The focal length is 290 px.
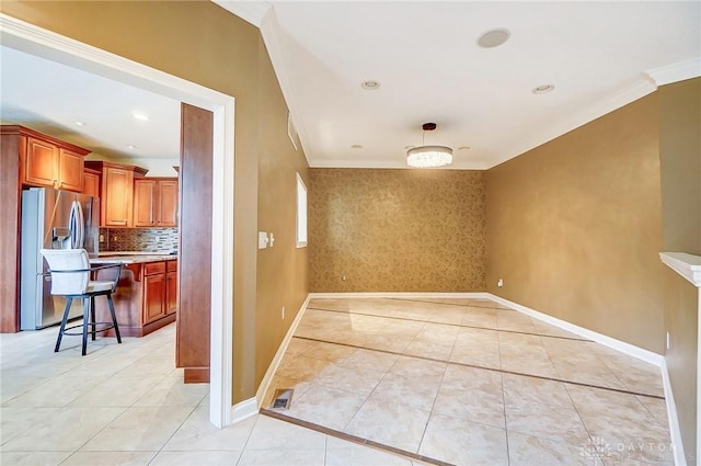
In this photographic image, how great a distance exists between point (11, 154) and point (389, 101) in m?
4.59

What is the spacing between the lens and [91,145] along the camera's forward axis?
191 inches

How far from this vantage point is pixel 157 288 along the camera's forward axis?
144 inches

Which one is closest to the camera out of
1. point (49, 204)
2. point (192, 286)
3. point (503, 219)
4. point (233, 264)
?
point (233, 264)

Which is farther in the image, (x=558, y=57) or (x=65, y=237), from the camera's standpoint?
(x=65, y=237)

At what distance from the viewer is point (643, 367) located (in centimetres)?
273

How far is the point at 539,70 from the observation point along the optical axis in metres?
2.67

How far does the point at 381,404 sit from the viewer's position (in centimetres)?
212

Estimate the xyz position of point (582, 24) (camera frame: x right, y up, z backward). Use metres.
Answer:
(1.64, 1.47, -2.08)

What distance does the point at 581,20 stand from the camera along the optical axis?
6.68 ft

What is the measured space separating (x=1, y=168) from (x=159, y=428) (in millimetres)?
4040

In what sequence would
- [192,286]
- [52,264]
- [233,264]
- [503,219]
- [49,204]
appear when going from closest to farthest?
[233,264] → [192,286] → [52,264] → [49,204] → [503,219]

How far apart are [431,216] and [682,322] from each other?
160 inches

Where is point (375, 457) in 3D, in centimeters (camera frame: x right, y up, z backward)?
(13, -122, -159)

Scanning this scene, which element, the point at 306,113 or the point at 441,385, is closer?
the point at 441,385

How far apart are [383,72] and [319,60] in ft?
1.99

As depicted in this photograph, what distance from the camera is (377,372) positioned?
2635 millimetres

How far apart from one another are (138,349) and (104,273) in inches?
43.5

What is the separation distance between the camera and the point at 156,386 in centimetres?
236

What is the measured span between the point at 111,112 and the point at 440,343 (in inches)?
190

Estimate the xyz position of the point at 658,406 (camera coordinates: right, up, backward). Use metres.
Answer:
(2.19, -1.23, -2.09)

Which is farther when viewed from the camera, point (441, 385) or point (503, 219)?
point (503, 219)

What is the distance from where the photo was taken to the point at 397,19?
6.68 feet
